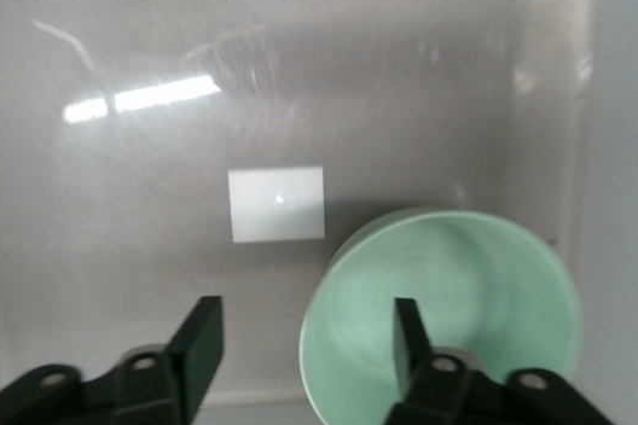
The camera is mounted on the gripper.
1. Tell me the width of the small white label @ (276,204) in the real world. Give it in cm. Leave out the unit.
4.6
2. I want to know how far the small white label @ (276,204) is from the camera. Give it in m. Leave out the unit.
0.231
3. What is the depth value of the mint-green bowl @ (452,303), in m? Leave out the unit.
0.247
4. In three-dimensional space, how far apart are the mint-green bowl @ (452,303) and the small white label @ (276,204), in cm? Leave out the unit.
10.7
